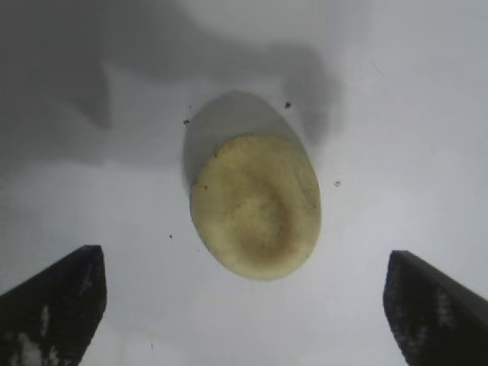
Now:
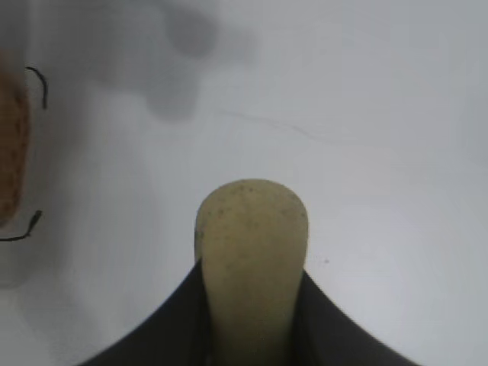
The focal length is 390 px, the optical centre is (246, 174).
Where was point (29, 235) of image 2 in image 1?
out of view
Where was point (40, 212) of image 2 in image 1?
out of view
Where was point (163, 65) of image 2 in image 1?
out of view
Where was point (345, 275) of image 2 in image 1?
[357, 202]
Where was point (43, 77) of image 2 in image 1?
out of view
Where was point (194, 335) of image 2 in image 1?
on the gripper
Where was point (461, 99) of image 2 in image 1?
out of view
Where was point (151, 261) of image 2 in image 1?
[39, 207]
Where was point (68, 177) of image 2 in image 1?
out of view
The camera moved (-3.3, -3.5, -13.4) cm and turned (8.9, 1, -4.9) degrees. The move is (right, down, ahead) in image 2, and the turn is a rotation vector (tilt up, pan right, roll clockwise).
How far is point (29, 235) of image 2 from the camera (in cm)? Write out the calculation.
Match in image 1: out of view, so can't triangulate
Estimated depth ≈ 33.4 cm
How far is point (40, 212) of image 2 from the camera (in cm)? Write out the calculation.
Match in image 1: out of view, so can't triangulate
Estimated depth ≈ 33.3 cm
